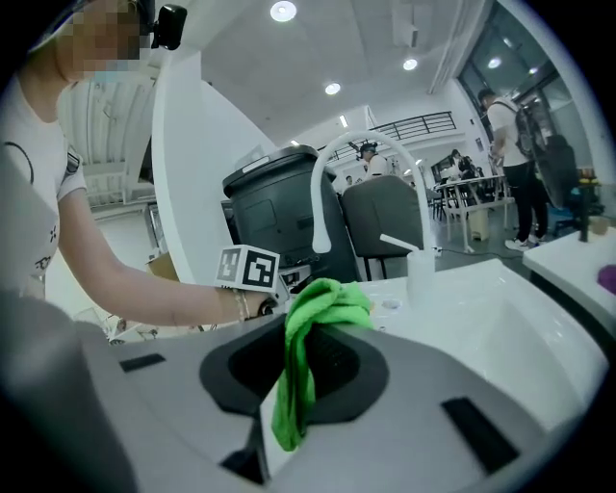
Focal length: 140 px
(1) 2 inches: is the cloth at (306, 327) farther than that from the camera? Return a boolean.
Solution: true
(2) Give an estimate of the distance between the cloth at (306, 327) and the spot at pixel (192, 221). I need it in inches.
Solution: around 24.2 inches
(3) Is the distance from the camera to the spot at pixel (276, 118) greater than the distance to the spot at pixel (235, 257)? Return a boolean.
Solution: true
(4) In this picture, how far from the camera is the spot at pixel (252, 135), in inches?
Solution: around 88.7 inches
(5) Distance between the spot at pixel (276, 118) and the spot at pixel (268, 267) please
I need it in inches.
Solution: around 221.2 inches
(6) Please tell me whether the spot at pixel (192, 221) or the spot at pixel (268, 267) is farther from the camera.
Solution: the spot at pixel (192, 221)
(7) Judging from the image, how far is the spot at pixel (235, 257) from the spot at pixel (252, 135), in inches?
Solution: around 118.9 inches
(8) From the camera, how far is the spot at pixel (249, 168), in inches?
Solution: around 21.7 inches
